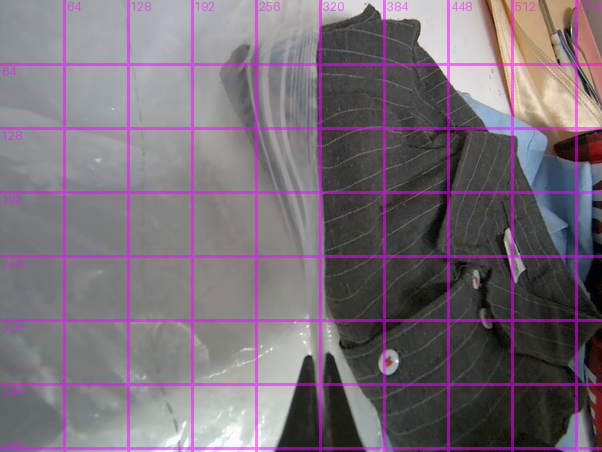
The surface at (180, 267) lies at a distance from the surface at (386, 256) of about 112 mm.
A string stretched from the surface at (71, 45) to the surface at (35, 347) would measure 127 mm.
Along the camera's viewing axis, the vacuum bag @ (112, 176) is 125 mm out.
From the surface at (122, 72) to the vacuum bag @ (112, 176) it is 52 mm.
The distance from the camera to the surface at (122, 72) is 132 mm.
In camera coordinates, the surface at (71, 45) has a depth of 126 mm.
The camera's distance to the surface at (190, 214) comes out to 135 mm.
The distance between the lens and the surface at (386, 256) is 146 mm.
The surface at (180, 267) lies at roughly 130 mm from the camera.
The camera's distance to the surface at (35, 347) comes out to 108 mm.
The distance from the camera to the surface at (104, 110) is 127 mm.
